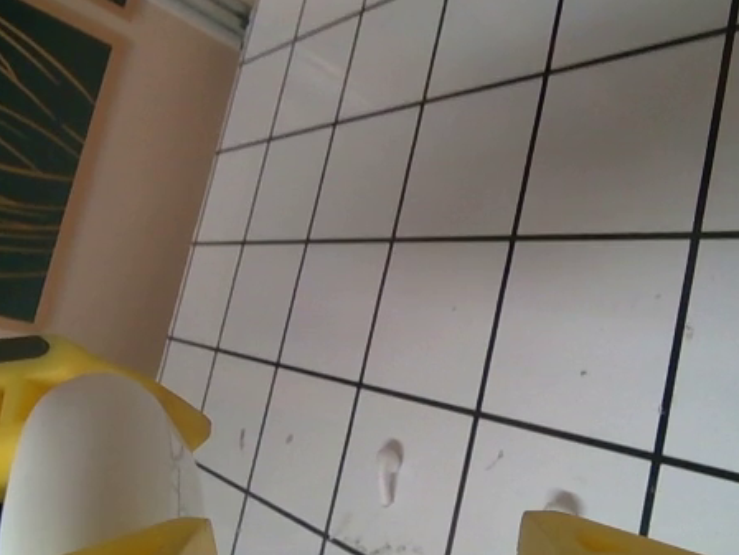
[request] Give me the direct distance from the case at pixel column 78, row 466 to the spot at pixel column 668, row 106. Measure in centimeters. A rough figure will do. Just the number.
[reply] 31
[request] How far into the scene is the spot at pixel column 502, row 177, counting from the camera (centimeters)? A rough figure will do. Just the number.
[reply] 39
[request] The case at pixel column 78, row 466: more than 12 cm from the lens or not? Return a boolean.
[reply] False
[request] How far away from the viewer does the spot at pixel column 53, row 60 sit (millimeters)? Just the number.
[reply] 664
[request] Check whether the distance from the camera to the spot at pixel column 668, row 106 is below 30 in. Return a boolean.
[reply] True
